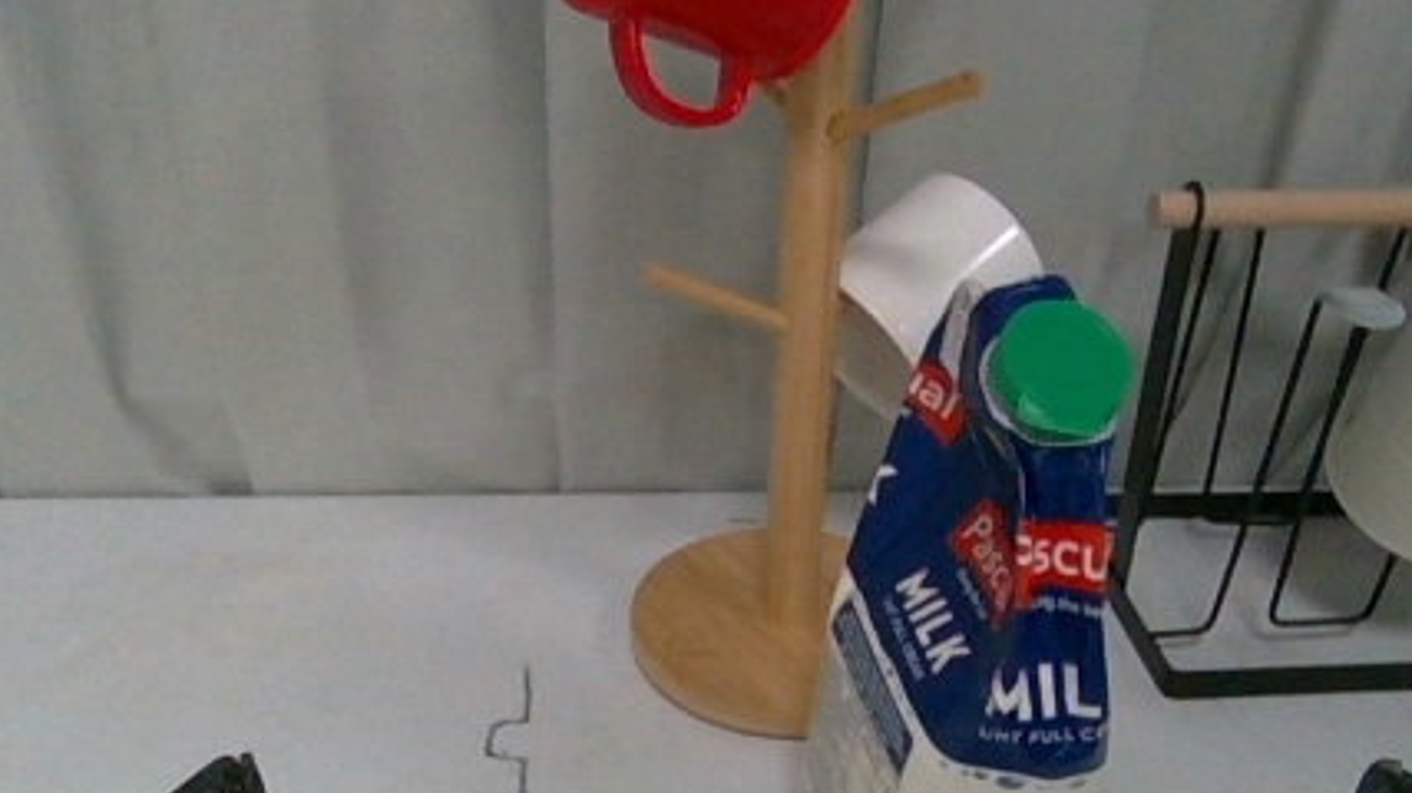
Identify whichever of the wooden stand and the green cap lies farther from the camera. wooden stand
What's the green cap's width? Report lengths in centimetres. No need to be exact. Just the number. 3
